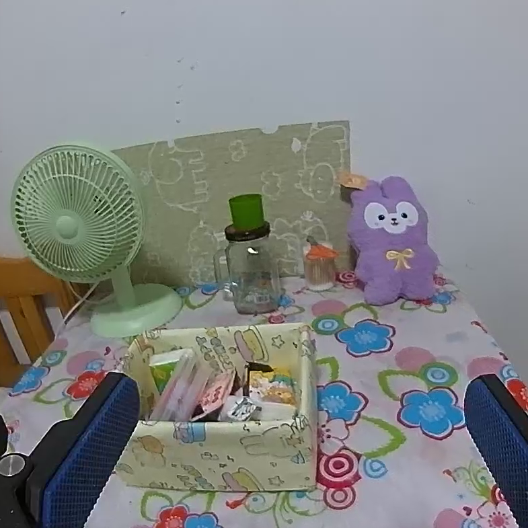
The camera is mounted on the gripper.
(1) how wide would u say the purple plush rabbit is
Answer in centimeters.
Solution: approx. 11.9 cm
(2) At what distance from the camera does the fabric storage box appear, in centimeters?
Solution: approx. 31.5 cm
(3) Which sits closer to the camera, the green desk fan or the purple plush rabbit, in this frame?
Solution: the green desk fan
